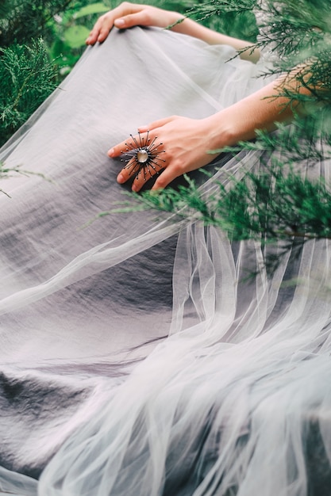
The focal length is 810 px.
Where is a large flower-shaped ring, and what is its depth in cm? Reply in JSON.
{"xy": [143, 157], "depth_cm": 125.5}
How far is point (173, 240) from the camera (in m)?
1.242
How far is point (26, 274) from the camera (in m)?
1.246
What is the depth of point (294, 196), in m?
0.955
